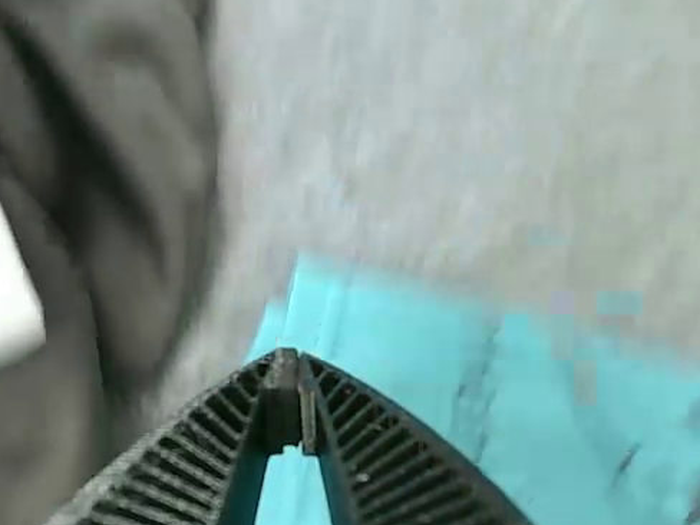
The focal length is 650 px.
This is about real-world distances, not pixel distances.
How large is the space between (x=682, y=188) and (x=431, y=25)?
0.115m

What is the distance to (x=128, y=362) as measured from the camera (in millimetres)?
198

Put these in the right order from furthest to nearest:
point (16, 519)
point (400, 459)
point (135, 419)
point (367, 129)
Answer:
1. point (367, 129)
2. point (135, 419)
3. point (16, 519)
4. point (400, 459)

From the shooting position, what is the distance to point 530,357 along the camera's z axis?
0.231m

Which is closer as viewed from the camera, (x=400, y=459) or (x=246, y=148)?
(x=400, y=459)

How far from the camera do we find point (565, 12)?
0.261 m

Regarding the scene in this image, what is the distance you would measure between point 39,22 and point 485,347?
0.177 metres

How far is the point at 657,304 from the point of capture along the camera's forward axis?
24.4 centimetres

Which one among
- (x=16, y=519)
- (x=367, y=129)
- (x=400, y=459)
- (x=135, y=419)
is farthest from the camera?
(x=367, y=129)

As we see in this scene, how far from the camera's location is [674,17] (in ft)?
0.879

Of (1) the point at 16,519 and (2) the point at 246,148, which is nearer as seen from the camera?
(1) the point at 16,519

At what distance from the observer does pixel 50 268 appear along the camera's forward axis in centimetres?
17.7

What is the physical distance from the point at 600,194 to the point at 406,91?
8.2 cm

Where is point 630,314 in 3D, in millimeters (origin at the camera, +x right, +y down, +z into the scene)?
(102, 19, 241)

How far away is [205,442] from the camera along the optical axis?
0.326 ft

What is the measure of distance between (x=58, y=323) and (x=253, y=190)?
0.080 metres

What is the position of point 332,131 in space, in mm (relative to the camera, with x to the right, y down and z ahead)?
(-7, -48, 236)

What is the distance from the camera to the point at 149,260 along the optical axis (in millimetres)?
200

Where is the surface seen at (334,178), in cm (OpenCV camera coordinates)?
(-0.5, -3.0, 23.3)

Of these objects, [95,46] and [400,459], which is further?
[95,46]

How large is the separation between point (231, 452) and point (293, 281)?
128 millimetres

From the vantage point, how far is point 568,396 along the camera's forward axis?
23.1cm

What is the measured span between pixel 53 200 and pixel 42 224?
0.013 meters
